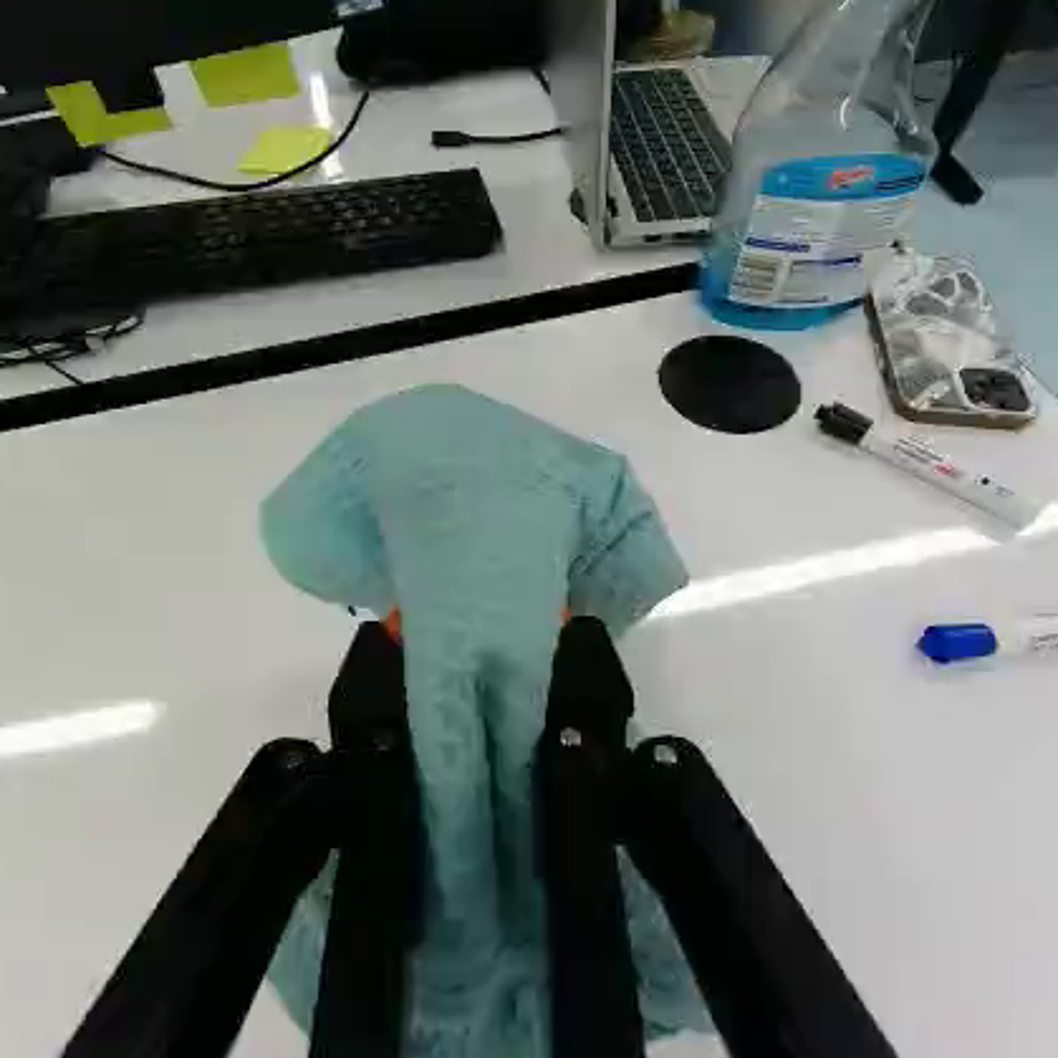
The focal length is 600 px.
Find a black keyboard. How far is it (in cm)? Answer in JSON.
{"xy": [223, 246], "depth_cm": 45.7}
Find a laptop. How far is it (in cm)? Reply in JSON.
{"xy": [647, 152], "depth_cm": 52.2}
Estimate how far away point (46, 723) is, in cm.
29.4
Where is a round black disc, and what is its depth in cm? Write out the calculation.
Location: (728, 385)
Endpoints: (660, 385), (799, 385)
Size in the image = 799 − 660 = 139 px
Real size ≈ 8.8 cm
Depth = focal length × real size / size in the image = 600 × 8.8 / 139 = 38.0 cm
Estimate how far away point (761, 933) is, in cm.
9.1
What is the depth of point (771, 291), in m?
0.392
